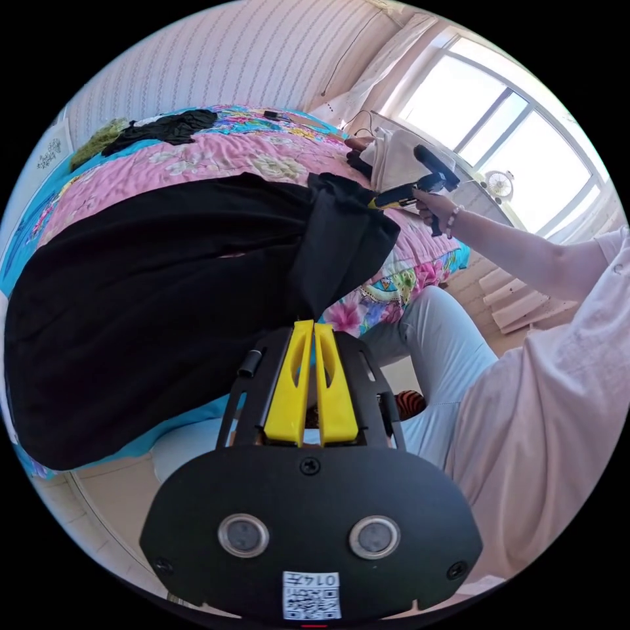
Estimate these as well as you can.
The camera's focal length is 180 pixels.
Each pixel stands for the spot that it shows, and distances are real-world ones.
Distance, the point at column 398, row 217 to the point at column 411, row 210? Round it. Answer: 11 cm
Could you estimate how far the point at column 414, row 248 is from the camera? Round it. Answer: 62 cm
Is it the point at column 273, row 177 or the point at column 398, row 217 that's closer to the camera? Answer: the point at column 273, row 177
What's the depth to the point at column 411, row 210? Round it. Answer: 69 cm
